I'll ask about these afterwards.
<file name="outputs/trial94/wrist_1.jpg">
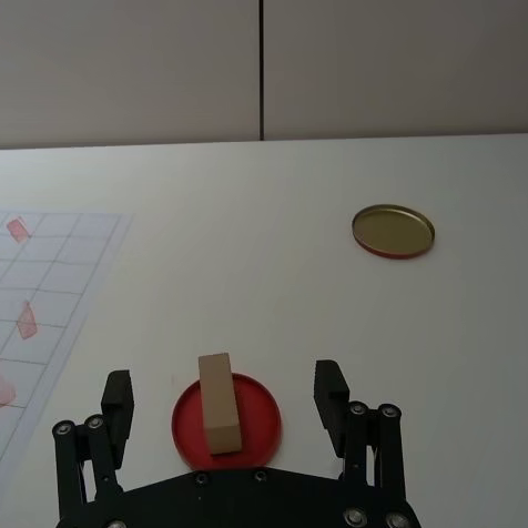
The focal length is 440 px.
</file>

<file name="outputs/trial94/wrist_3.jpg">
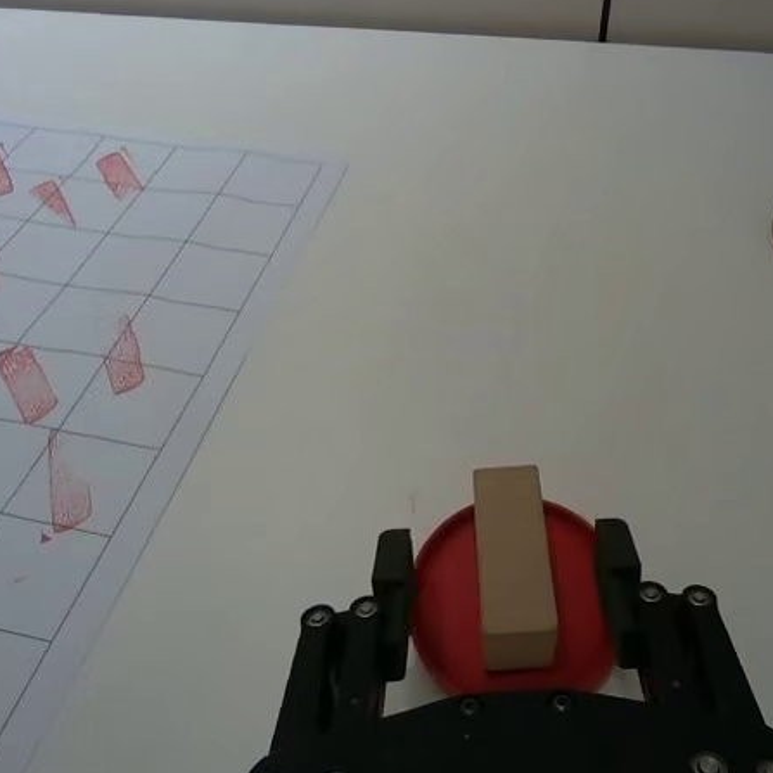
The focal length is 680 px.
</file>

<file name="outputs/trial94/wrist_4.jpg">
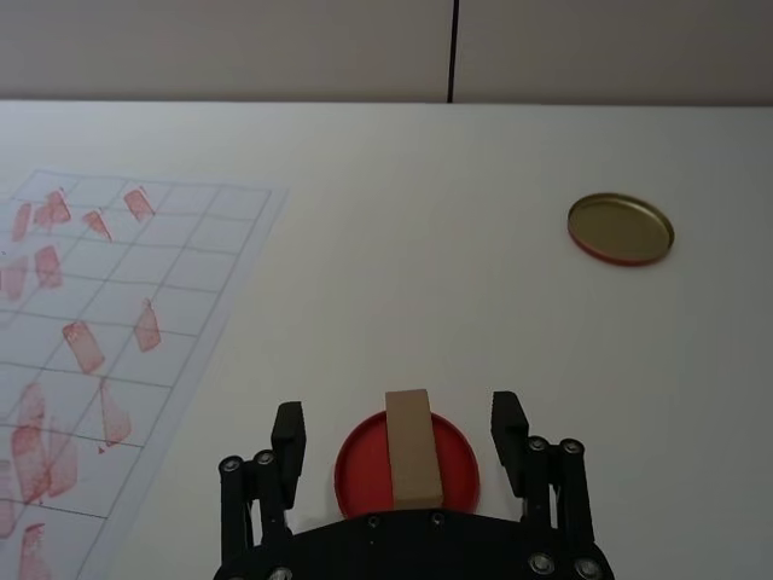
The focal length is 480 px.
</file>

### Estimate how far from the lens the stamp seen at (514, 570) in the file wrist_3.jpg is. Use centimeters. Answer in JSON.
{"result_cm": 17.3}

